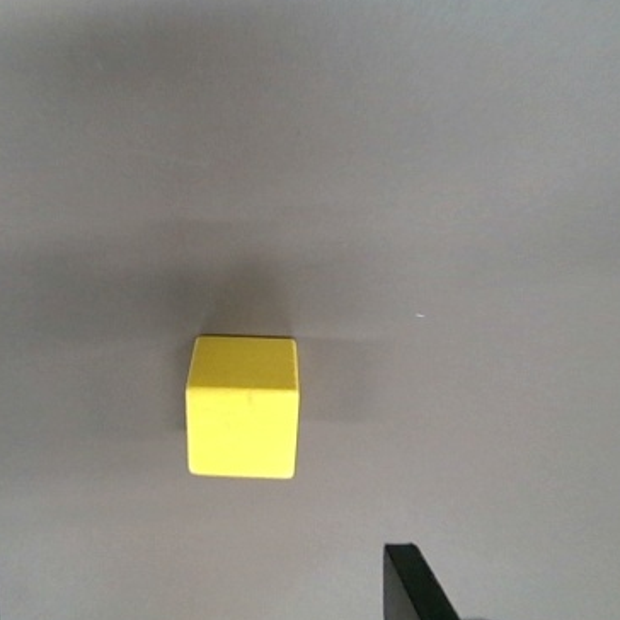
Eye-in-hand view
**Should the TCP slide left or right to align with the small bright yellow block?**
Right.

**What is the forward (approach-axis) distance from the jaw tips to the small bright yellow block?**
13.3 centimetres.

